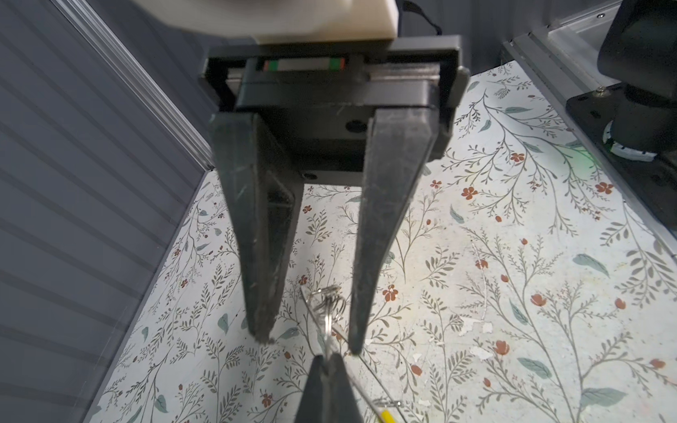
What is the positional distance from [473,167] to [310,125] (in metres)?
0.353

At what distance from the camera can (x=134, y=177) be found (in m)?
0.566

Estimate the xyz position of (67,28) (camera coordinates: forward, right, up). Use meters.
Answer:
(0.498, -0.513, 0.324)

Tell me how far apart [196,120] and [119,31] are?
0.211 metres

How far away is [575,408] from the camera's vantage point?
8.70 inches

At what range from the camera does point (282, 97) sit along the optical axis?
96mm

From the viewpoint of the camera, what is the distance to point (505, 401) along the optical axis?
0.780 ft

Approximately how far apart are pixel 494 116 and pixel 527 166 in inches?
4.35

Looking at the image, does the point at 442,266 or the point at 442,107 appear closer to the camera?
the point at 442,107

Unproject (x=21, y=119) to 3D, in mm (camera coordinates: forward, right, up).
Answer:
(410, -500, 135)

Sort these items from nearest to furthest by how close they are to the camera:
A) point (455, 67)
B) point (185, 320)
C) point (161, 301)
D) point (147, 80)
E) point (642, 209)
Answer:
point (455, 67), point (642, 209), point (185, 320), point (161, 301), point (147, 80)

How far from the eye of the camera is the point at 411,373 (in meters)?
0.274

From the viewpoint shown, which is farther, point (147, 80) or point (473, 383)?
point (147, 80)

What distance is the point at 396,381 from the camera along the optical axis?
0.275 m

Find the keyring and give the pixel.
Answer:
(330, 328)

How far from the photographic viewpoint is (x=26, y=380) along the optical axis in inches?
14.33

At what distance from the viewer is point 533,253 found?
29.9 cm

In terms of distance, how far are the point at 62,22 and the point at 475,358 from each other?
822mm
